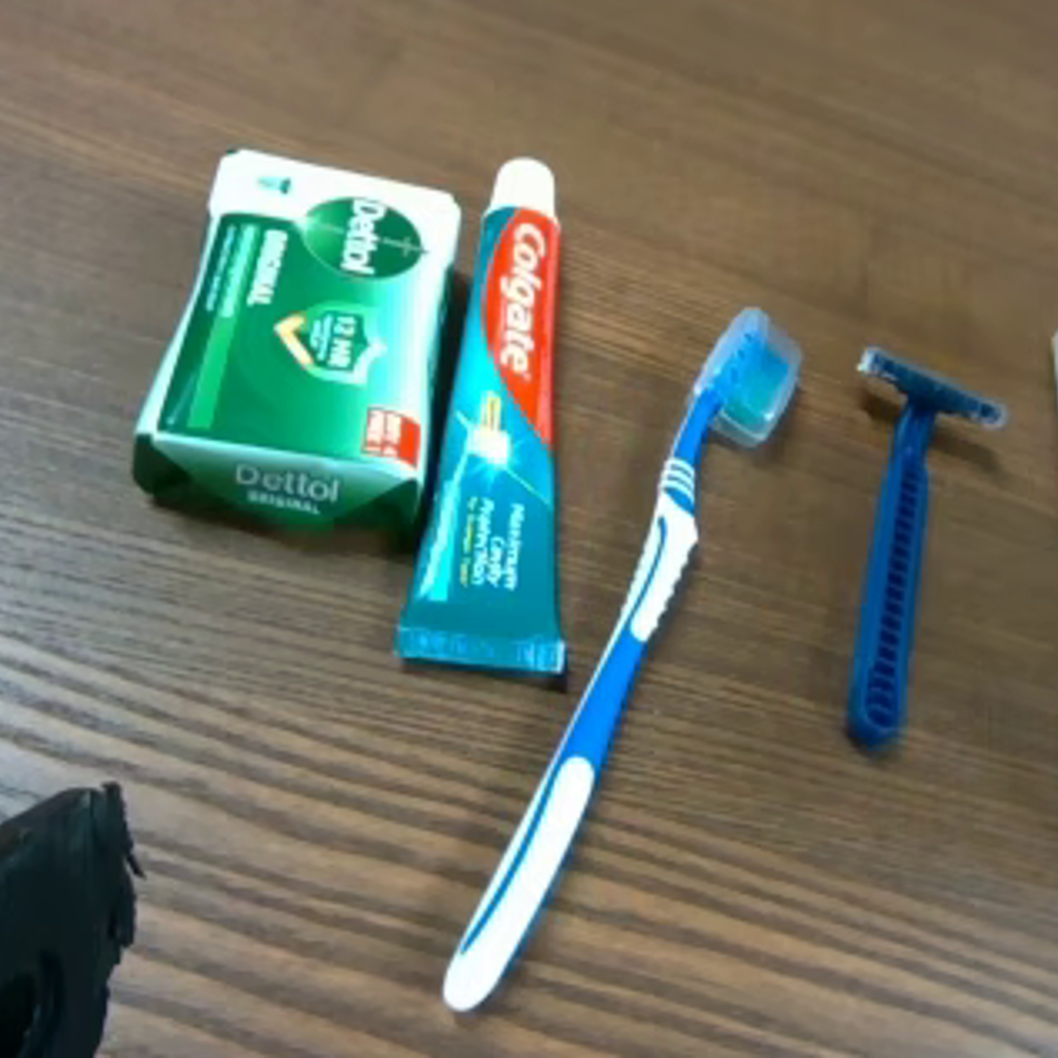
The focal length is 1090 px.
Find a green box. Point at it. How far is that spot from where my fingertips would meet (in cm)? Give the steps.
Where the fingertips would meet: pixel (651, 843), depth ≈ 9.5 cm
Green box: pixel (288, 408), depth ≈ 21.6 cm
Forward = object depth - fingertip depth = 21.6 - 9.5 = 12.1 cm
Right of the fingertips ≈ -7.4 cm
Down from the fingertips ≈ -4.4 cm
Distance = √(forward² + right² + down²) = √(12.1² + (-7.4)² + (-4.4)²) = 14.9 cm
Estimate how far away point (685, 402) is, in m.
0.289
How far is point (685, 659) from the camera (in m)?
0.244
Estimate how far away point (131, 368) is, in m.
0.240
